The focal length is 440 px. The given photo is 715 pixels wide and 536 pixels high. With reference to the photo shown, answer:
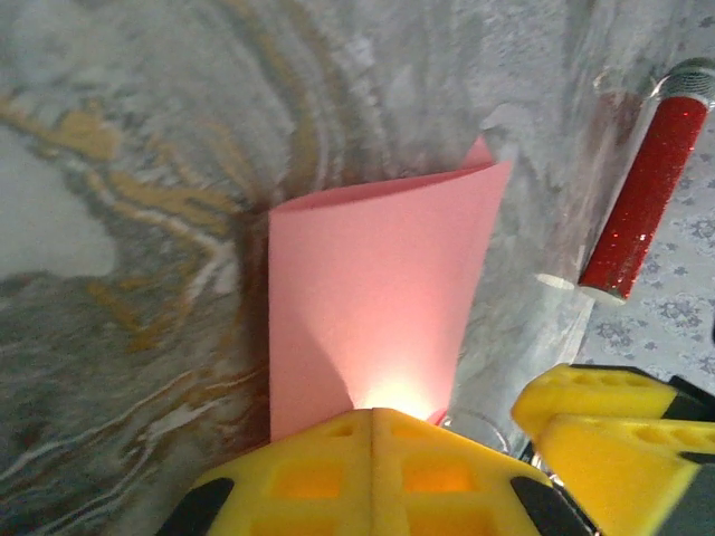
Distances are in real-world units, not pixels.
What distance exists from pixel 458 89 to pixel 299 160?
53 millimetres

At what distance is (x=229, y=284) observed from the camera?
0.06 meters

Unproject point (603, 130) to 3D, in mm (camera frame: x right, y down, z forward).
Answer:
(144, -83, 261)

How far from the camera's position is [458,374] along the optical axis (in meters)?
0.17

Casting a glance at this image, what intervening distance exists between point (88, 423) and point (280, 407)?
3.3cm

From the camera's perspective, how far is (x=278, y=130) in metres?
0.06

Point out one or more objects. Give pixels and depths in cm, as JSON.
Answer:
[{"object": "paper", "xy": [374, 296], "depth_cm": 9.7}]

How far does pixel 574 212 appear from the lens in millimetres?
266

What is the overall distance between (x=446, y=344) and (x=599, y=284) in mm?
270

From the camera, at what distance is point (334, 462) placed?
0.229 feet

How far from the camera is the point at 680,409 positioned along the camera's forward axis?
16.9cm

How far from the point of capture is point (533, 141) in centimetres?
15.8

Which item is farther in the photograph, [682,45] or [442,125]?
[682,45]

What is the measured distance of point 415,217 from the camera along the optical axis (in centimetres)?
10.2

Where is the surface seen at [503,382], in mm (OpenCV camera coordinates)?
(80, 65, 249)

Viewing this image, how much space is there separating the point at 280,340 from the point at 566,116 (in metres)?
0.17

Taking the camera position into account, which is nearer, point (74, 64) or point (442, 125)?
point (74, 64)
